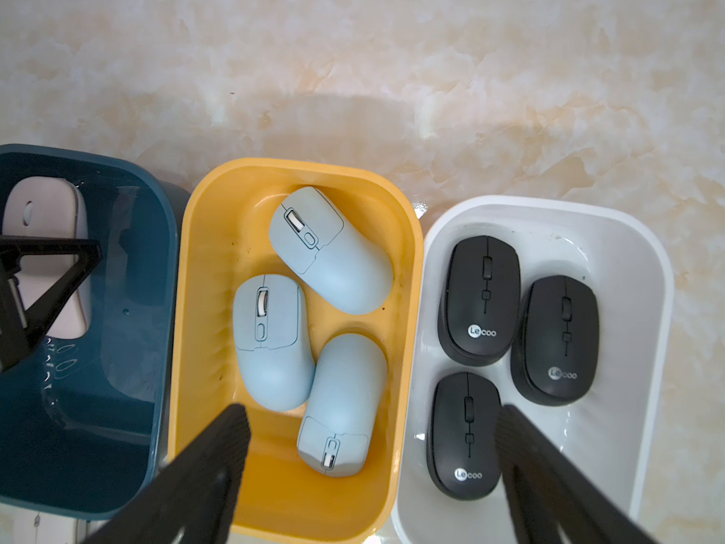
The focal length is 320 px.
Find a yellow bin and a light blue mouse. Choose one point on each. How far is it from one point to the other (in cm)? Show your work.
Yellow bin: pixel (293, 504), depth ~ 24.5 cm
Light blue mouse: pixel (268, 312), depth ~ 25.0 cm
Offset in the image plane ~ 13.7 cm
Depth offset = 25.0 - 24.5 = 0.5 cm
Distance = sqrt(offset in the image plane**2 + depth offset**2) = sqrt(13.7**2 + 0.5**2) = 13.7 cm
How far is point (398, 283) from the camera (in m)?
0.26
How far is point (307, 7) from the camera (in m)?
0.27
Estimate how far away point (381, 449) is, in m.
0.26
